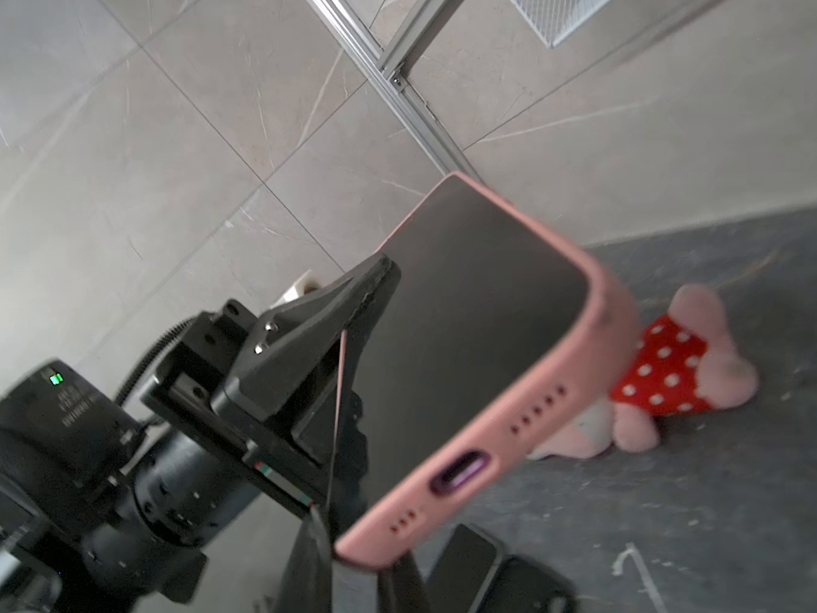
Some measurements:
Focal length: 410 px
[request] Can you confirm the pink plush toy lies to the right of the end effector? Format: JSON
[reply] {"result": true}
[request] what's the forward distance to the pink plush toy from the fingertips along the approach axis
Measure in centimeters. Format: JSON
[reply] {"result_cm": 20.5}
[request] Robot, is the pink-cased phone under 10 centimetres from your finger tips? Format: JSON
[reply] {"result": true}
